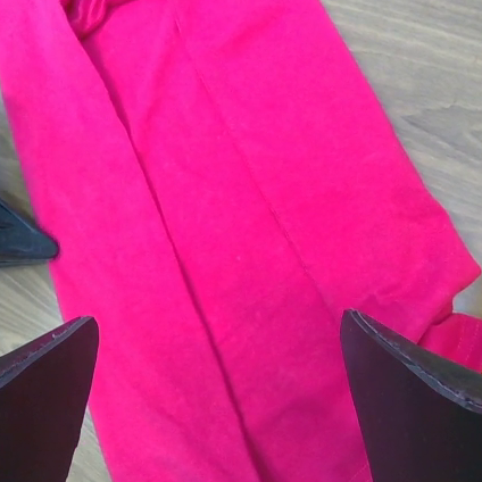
the cloth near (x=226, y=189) approach depth from fingertips ... 15.5 cm
